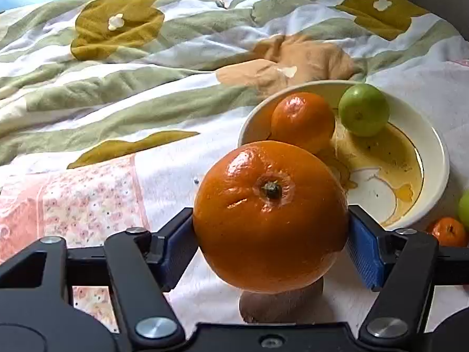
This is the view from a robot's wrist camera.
Input: Which direction word would mislead someone about where the big orange near (272, 216) is relative to the green apple, right or left?
Output: right
Input: To look directly at the cream bowl near (430, 166), should a person facing the camera head-on turn right or left?
Output: left
Input: Pushing it toward the image centre, which direction does the green apple go: left or right?
Output: left
Input: Which would a tape measure from the camera show a bigger reading for, the green apple or the big orange near (272, 216)?
Output: the green apple
